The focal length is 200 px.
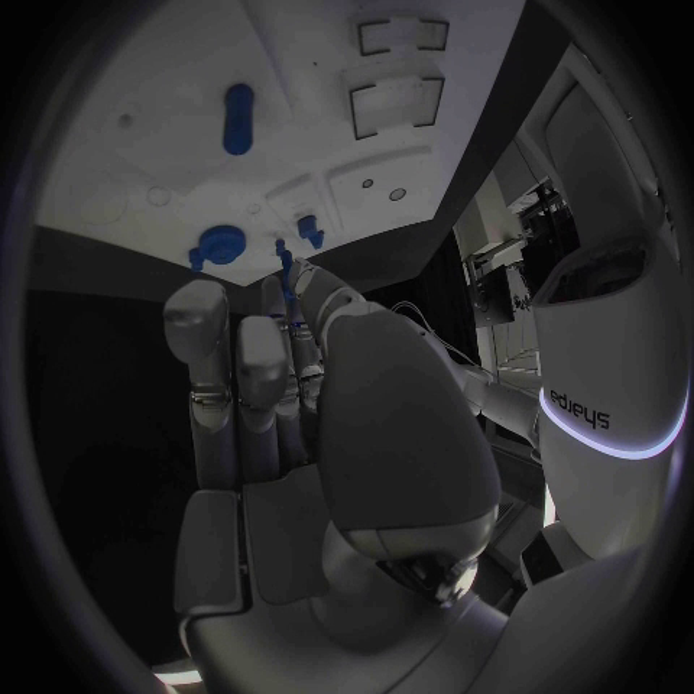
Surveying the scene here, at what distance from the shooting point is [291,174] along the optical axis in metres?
0.152

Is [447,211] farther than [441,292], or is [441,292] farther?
[441,292]

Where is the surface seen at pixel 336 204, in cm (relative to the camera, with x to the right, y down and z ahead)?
(-0.7, -13.7, 21.2)

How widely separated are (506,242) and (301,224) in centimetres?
169.6

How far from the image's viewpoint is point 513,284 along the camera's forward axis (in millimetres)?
2434

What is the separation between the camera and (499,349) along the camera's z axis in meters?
3.203

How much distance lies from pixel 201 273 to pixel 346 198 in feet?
0.785

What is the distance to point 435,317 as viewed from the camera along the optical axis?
137.9cm

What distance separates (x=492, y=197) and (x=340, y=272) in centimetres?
151.1

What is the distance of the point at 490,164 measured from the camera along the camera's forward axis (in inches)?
6.76

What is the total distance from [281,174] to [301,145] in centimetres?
3.2

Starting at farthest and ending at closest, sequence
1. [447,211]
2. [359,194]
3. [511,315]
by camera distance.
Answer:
[511,315] > [447,211] > [359,194]

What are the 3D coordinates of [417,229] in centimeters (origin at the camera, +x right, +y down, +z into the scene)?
(14.6, -18.2, 33.7)

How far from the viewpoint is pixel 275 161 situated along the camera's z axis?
0.132m

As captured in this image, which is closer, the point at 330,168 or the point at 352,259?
the point at 330,168

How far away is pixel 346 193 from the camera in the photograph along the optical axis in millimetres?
195

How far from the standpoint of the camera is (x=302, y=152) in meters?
0.134
